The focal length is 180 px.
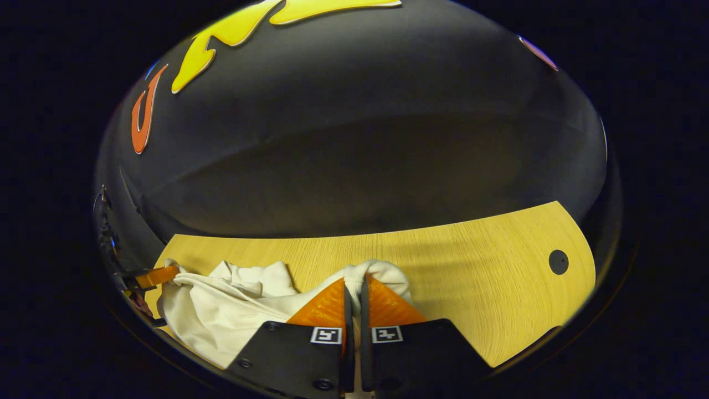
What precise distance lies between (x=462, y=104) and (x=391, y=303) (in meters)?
0.21

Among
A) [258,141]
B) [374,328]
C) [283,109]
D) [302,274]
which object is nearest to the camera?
[374,328]

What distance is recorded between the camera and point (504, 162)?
0.17 metres

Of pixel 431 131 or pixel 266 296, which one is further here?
pixel 266 296

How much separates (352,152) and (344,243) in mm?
148

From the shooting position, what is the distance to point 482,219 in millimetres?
232

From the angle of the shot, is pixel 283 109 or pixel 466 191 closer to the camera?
pixel 283 109

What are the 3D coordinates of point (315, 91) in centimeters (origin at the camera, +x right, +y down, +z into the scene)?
(-4.1, -13.1, 14.5)

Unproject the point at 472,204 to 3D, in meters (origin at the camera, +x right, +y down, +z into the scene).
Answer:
(0.174, 0.000, 0.223)

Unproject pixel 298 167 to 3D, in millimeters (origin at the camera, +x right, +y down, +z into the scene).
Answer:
(-70, -51, 208)

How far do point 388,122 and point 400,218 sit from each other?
0.15 meters

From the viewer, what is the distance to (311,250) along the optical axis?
26.1cm

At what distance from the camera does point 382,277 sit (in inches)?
5.10

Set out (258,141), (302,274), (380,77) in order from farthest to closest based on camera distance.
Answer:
(302,274) > (258,141) > (380,77)

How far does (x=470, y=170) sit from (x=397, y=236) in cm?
14.4

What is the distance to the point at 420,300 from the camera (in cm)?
15.8

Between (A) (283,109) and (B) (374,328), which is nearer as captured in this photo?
(B) (374,328)

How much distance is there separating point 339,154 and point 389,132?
6.2 centimetres

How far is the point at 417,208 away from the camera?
0.23 meters

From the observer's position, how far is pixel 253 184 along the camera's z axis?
0.23 meters

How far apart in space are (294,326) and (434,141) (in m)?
0.21

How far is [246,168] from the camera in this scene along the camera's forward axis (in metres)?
0.21

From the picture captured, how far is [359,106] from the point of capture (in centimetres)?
15.4
